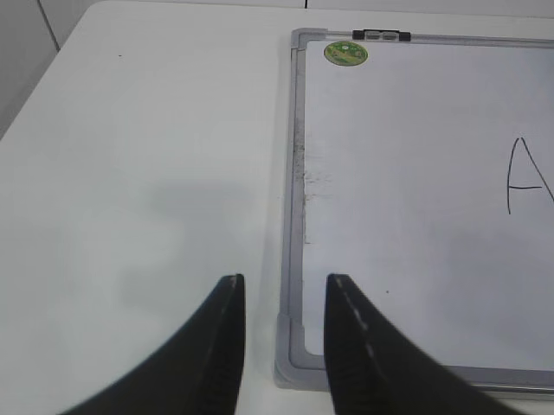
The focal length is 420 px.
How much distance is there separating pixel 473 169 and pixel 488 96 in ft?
0.409

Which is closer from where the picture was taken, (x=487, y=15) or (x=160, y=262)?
(x=160, y=262)

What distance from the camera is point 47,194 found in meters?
0.408

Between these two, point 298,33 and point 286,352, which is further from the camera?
point 298,33

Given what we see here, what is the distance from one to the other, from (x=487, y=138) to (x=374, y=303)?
0.237 metres

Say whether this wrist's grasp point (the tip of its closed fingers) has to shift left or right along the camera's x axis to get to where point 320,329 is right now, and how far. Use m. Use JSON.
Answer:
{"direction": "right", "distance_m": 0.031}

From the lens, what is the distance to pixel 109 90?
0.507 metres

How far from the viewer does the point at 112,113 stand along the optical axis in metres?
0.481

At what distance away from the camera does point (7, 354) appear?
1.032ft

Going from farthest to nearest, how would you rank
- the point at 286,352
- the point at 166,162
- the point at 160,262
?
the point at 166,162
the point at 160,262
the point at 286,352

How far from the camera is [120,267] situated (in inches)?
14.20

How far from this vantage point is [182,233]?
0.382 metres

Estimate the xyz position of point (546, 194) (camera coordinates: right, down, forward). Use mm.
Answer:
(256, 2, 409)

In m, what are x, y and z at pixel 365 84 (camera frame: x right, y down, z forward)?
(0.106, -0.131, 0.512)

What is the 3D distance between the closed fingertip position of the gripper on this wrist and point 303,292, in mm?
230

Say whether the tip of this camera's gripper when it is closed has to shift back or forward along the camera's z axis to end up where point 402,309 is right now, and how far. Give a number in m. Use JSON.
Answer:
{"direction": "forward", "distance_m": 0.217}

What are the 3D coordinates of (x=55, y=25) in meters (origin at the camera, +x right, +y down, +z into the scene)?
(-0.323, -0.245, 0.628)

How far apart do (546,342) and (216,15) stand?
550 millimetres

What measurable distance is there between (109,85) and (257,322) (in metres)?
0.346

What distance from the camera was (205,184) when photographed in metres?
0.418

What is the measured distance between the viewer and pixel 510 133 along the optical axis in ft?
1.510

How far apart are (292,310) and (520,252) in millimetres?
204

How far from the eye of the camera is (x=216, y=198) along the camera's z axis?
0.407 meters

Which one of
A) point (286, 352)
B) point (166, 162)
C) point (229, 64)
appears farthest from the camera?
point (229, 64)

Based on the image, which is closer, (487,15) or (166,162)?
(166,162)

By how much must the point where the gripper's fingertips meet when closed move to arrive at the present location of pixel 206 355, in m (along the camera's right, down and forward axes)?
(-0.015, -0.006, -0.043)

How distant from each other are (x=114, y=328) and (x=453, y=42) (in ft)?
1.720
